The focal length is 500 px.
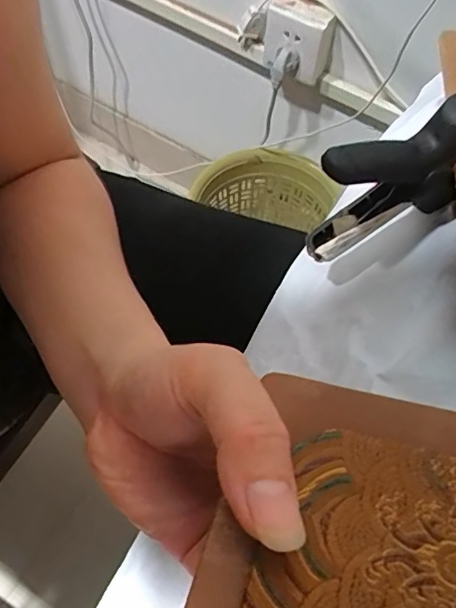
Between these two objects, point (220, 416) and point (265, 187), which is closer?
point (220, 416)

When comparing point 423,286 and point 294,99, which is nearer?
point 423,286

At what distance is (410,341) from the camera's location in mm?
239

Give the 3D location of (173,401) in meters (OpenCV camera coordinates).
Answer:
(-0.018, 0.032, 0.162)

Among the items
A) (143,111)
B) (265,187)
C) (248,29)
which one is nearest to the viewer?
(248,29)

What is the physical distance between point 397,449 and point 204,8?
853mm

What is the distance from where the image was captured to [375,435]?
0.143 meters

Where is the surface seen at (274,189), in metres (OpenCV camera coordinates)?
(0.085, -0.210, 0.959)

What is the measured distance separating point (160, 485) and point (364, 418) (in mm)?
84

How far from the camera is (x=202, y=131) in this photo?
106.8cm

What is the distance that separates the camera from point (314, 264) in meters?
0.297

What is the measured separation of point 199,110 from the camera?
1052mm

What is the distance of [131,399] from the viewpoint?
17.9 cm

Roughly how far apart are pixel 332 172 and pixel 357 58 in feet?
2.053

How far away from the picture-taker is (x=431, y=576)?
12.2cm

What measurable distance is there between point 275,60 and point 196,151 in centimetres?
35.9

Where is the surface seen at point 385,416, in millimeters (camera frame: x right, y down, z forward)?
(46, 33, 147)

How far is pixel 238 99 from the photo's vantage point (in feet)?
3.190

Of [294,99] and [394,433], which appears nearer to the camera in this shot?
[394,433]

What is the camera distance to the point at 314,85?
0.802 m

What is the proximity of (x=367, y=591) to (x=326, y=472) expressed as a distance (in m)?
0.031

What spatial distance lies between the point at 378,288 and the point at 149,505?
0.157m

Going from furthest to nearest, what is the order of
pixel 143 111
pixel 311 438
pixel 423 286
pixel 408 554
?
pixel 143 111, pixel 423 286, pixel 311 438, pixel 408 554
